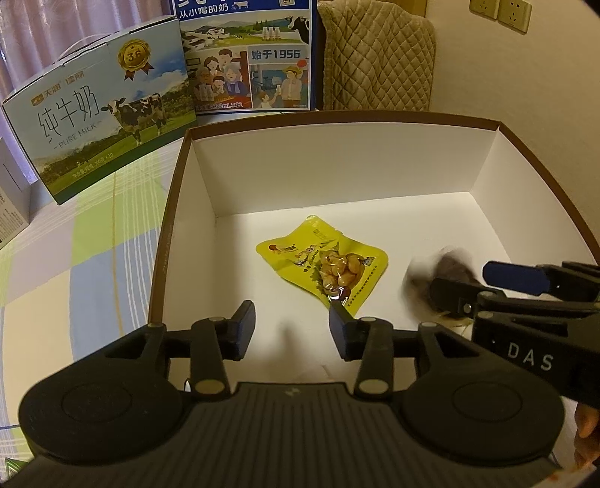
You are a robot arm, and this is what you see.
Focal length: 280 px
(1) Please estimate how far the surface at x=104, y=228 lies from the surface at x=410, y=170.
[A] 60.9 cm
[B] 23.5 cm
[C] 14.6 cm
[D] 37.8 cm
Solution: [D]
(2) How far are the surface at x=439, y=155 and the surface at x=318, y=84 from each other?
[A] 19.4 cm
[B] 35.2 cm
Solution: [B]
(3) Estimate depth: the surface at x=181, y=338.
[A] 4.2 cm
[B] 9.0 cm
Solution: [B]
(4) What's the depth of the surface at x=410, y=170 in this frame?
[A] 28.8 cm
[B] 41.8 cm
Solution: [A]
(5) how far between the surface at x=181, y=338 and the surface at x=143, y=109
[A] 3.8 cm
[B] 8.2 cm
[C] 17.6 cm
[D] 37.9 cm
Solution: [D]
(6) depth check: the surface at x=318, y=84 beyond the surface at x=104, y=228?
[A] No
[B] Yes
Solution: [B]
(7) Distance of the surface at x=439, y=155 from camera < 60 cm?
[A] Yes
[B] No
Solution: [A]
